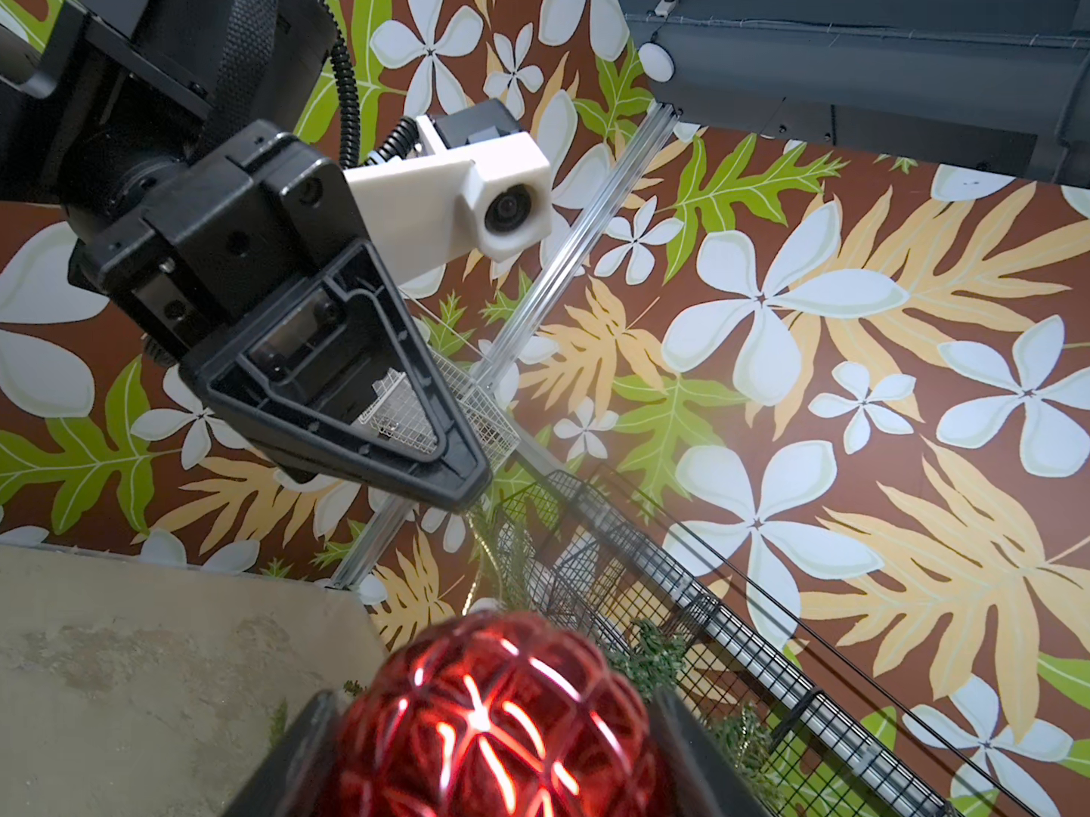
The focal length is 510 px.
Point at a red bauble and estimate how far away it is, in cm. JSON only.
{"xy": [500, 777], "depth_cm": 6.4}
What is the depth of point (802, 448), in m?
0.586
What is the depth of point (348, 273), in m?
0.158
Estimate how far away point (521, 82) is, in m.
0.678
